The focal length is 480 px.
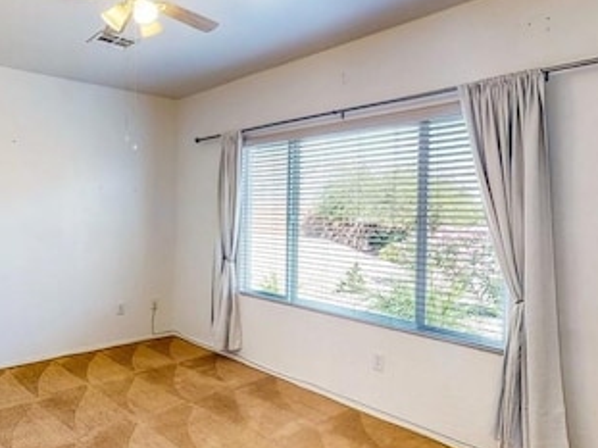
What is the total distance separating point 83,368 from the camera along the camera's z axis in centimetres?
404

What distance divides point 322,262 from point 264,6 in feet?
6.28

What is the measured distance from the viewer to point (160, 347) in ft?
15.6

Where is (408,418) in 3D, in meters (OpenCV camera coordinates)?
(0.69, 1.26, 3.21)

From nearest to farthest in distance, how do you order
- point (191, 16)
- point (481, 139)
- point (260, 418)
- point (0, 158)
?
point (191, 16) → point (481, 139) → point (260, 418) → point (0, 158)

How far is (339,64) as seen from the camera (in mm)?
3580

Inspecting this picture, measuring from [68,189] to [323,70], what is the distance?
2.61 meters

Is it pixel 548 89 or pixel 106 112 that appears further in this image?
pixel 106 112

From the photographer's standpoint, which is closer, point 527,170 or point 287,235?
point 527,170

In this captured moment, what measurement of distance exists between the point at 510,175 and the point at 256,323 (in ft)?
8.24

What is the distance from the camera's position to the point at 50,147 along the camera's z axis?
421 centimetres

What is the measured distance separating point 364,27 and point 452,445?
2.69 metres

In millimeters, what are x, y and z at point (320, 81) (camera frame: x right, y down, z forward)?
(143, -1103, 3720)

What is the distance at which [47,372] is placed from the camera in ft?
12.8

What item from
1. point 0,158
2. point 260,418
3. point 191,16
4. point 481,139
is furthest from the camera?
point 0,158

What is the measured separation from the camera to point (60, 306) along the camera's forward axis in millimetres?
4316

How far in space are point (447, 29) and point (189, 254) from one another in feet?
10.7

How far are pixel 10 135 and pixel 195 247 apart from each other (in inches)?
79.0

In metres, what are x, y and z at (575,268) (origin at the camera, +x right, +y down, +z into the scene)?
(1.38, 0.22, 2.56)

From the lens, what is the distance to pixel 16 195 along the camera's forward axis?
4.01 meters

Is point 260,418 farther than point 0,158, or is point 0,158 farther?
point 0,158

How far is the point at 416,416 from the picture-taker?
10.4 ft

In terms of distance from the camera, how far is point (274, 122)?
13.3 ft
